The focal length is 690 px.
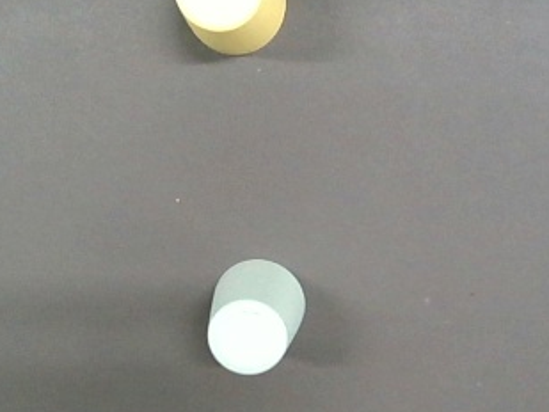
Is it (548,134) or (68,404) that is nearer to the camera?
(548,134)

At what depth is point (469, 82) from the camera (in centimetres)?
52.4

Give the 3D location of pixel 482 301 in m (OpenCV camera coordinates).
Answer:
(0.169, 0.077, 0.547)

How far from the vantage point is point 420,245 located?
0.545 meters

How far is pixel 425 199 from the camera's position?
53.9cm

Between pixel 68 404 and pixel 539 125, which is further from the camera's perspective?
pixel 68 404

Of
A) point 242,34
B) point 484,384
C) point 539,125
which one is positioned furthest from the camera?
point 484,384

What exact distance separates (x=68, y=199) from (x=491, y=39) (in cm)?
35.1

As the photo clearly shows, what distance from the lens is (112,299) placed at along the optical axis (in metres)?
0.572

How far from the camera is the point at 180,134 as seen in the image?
547 millimetres

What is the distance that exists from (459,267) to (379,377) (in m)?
0.114

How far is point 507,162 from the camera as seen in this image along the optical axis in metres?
0.530

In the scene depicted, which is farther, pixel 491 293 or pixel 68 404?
pixel 68 404

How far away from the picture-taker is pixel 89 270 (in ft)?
1.868

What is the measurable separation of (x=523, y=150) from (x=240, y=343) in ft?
0.859

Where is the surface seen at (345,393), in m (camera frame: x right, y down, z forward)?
(0.060, 0.159, 0.568)

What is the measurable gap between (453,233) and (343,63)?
15.8 centimetres

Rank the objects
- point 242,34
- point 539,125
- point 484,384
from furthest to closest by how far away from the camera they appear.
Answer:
1. point 484,384
2. point 539,125
3. point 242,34

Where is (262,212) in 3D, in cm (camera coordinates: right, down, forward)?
(-0.9, 0.6, 55.1)

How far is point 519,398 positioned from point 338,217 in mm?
217

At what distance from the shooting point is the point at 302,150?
1.776ft

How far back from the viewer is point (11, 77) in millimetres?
551

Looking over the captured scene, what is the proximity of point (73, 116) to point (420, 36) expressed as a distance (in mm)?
273
